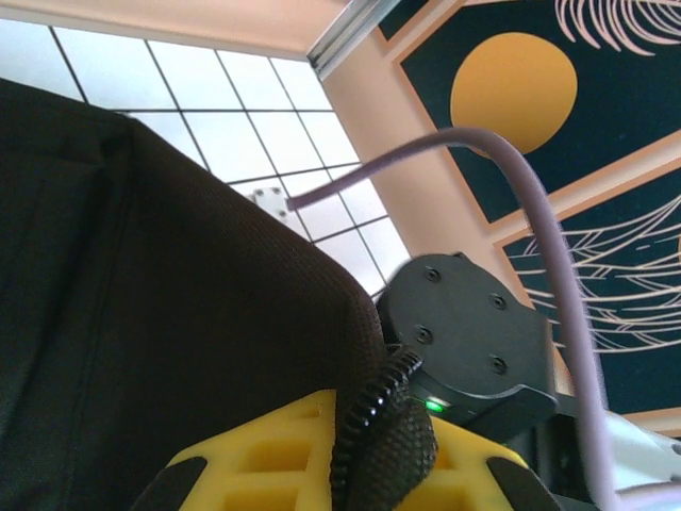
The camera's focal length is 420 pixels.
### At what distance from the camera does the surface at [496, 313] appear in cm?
16 cm

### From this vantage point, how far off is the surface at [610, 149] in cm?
56 cm

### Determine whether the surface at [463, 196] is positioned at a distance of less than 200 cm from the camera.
Yes

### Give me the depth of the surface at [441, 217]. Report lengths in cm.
73 cm

